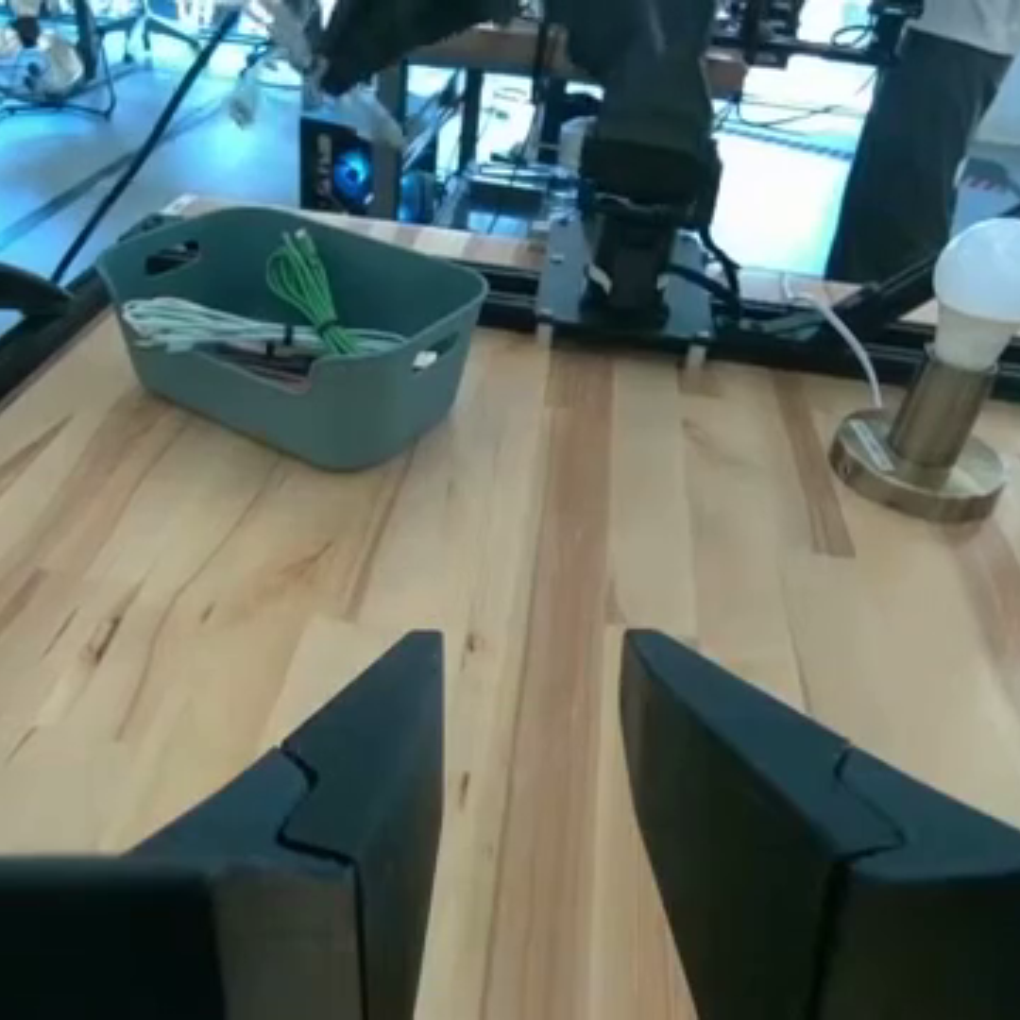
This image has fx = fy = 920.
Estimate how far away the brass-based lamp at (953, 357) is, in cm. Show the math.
Actual span ≈ 15.9 cm
Opposite edges: (903, 511), (1000, 218)
Span in the image = √((1000 − 903)² + (511 − 218)²) = 309 px
Distance = focal length × actual span ÷ span in the image = 920 × 15.9 ÷ 309 = 47.3 cm
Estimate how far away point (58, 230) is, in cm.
286.2
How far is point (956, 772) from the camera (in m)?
0.369
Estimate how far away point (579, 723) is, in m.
0.374
